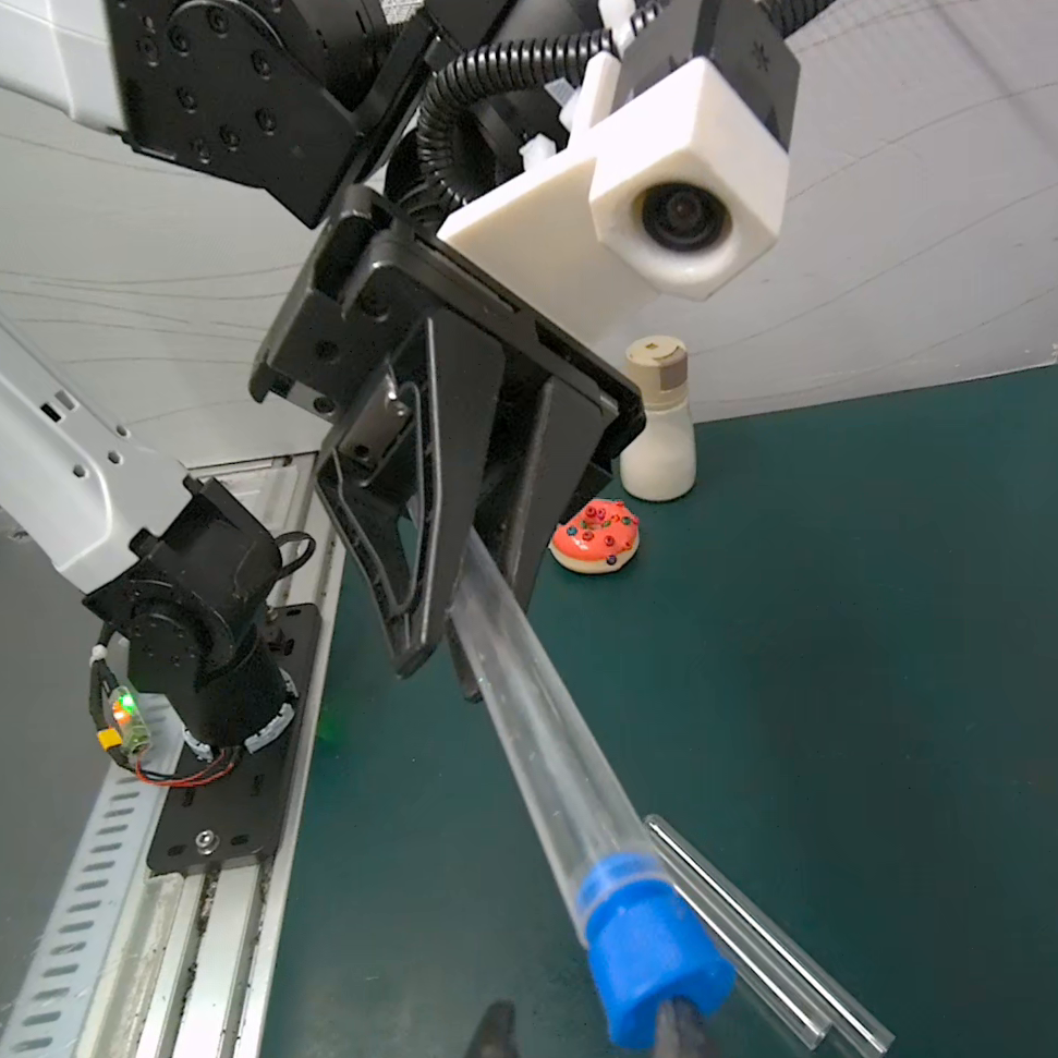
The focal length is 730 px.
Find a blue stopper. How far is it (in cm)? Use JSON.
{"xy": [655, 960], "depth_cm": 9.2}
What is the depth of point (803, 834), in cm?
40.7
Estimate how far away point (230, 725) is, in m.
0.444
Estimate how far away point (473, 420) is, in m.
0.185
